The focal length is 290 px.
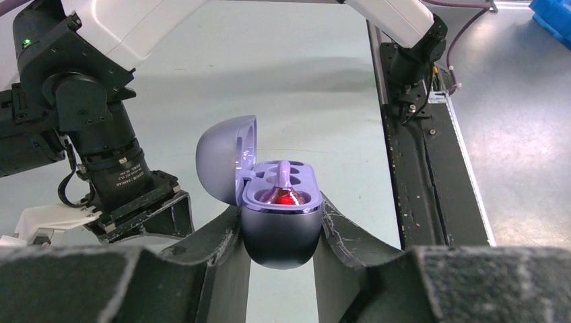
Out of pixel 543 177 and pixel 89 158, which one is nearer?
pixel 89 158

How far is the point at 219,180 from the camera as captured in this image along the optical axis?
0.090 m

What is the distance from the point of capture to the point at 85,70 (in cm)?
22.1

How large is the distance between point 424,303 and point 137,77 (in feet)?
2.112

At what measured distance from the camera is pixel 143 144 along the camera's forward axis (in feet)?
1.589

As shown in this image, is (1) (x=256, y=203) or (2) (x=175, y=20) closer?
(1) (x=256, y=203)

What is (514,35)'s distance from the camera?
25.07 inches

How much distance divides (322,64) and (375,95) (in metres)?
0.127

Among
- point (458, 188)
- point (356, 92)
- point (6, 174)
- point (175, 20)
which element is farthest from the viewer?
point (356, 92)

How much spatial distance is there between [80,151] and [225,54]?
0.393 m

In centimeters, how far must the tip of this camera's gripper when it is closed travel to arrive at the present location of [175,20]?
18.1

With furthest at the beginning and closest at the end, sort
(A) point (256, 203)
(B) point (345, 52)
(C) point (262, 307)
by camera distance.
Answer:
(B) point (345, 52) > (A) point (256, 203) > (C) point (262, 307)

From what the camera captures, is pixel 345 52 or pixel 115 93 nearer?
pixel 115 93

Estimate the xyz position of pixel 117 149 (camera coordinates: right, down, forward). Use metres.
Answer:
(-0.169, -0.012, 0.285)

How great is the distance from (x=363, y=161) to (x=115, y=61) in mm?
366

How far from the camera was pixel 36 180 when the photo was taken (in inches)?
17.74

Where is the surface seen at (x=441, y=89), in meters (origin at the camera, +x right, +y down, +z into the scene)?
(0.293, -0.139, 0.549)

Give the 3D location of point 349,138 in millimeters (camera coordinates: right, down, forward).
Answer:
(105, -39, 495)

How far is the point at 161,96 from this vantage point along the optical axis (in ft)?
1.773

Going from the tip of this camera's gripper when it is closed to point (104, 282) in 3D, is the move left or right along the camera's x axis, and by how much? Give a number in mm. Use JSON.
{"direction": "left", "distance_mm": 19}

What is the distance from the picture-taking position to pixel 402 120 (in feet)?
1.648

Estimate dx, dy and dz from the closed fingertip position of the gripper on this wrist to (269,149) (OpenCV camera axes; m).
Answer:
(-0.028, -0.039, 0.333)

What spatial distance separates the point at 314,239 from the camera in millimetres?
86

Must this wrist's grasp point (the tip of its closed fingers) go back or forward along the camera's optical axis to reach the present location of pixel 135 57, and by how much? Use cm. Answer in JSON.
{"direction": "forward", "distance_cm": 8.4}

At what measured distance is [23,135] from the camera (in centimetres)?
24.8

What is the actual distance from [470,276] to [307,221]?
0.060m

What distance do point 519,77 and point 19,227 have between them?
0.807m
